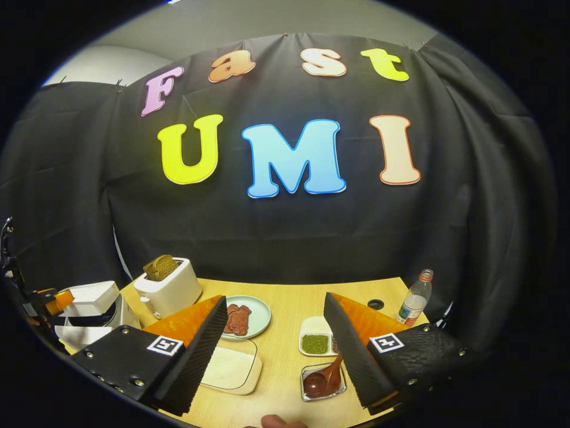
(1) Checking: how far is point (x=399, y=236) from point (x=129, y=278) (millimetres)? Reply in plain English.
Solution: That's roughly 1323mm.
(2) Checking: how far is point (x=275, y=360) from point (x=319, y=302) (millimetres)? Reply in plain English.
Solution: That's roughly 258mm.
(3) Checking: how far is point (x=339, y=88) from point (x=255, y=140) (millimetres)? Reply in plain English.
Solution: That's roughly 423mm.
